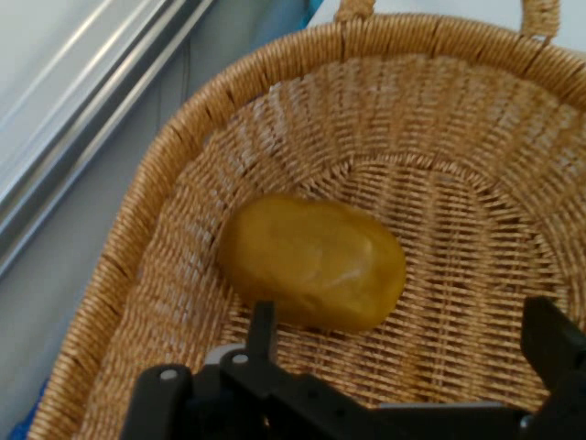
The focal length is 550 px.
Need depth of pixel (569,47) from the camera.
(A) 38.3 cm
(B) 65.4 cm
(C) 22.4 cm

A

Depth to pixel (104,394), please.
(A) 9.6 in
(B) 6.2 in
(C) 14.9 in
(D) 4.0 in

A

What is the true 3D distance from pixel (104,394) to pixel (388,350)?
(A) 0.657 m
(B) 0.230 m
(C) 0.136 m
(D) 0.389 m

C

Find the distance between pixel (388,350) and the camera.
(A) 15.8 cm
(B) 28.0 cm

B

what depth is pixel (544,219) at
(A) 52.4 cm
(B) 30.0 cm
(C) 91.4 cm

B

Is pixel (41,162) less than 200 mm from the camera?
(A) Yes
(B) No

B

